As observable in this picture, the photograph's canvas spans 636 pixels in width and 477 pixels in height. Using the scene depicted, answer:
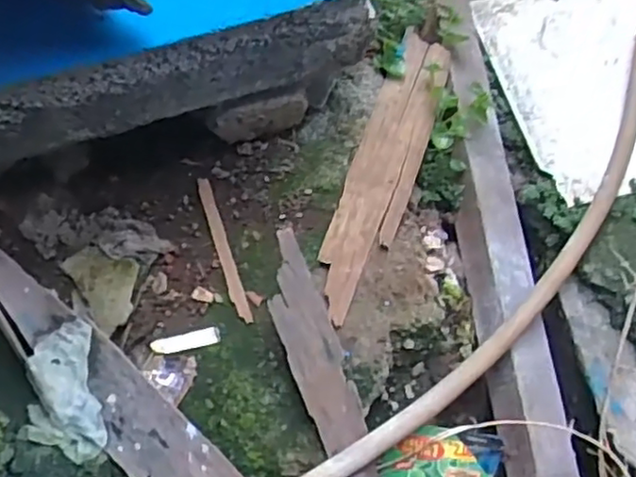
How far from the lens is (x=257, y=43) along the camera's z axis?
1.839 ft

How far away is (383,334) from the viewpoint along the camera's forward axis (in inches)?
22.84

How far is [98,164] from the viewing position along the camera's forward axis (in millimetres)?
660

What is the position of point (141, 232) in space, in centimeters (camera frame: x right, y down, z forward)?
(-16.6, -0.6, 62.8)

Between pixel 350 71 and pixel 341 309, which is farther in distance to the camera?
pixel 350 71

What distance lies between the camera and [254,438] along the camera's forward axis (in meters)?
0.56

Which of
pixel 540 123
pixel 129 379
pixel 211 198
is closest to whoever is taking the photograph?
pixel 129 379

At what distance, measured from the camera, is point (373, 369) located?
0.57 m

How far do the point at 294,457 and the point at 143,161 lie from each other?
32.4 cm

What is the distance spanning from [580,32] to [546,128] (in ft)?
0.46

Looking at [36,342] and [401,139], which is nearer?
[36,342]

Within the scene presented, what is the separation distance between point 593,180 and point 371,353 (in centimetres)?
30.1

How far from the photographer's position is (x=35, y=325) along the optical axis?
1.861ft

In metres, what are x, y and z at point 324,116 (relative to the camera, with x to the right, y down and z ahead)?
(0.006, -0.124, 0.679)

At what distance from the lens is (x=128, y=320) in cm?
58.4

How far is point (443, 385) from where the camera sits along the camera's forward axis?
0.58 meters

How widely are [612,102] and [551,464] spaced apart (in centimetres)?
38.7

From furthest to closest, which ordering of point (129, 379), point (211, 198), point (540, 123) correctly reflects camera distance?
1. point (540, 123)
2. point (211, 198)
3. point (129, 379)

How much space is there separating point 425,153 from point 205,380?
1.008 feet

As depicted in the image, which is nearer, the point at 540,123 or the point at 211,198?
the point at 211,198

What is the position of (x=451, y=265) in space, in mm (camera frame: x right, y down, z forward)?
(133, 27, 668)

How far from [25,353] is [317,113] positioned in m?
0.35

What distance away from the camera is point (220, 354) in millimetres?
586
